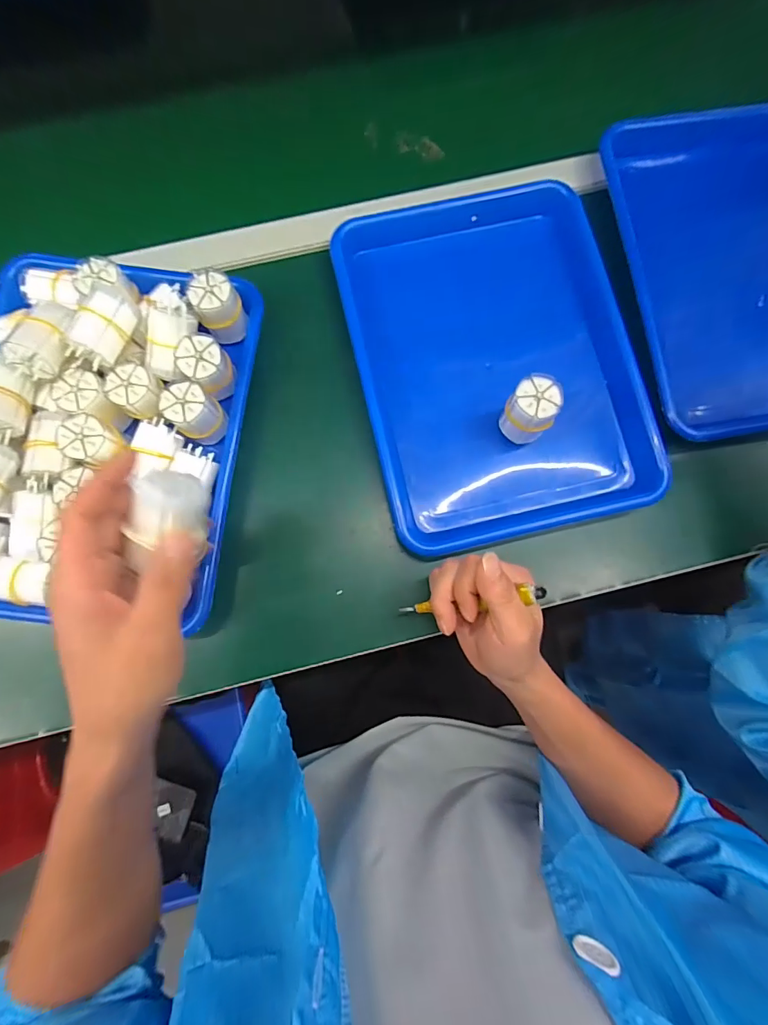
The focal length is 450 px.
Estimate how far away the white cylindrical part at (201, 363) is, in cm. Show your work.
Edges: (206, 334), (206, 393)
True span ≈ 5.1 cm
Span in pixels = 393 - 334 = 59 px
Depth = focal length · true span / span in pixels = 450 · 5.1 / 59 = 38.9 cm
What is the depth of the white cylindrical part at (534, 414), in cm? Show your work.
Edges: (552, 377), (510, 442)
True span ≈ 6.8 cm
Span in pixels = √((552 - 510)² + (442 - 377)²) = 77 px
Depth = focal length · true span / span in pixels = 450 · 6.8 / 77 = 39.7 cm
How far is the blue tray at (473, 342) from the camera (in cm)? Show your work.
Edges: (458, 199), (537, 533)
True span ≈ 32.9 cm
Span in pixels = √((537 - 458)² + (533 - 199)²) = 343 px
Depth = focal length · true span / span in pixels = 450 · 32.9 / 343 = 43.2 cm
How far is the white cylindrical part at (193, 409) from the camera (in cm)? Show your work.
Edges: (163, 389), (222, 438)
True span ≈ 6.7 cm
Span in pixels = √((222 - 163)² + (438 - 389)²) = 77 px
Depth = focal length · true span / span in pixels = 450 · 6.7 / 77 = 39.2 cm
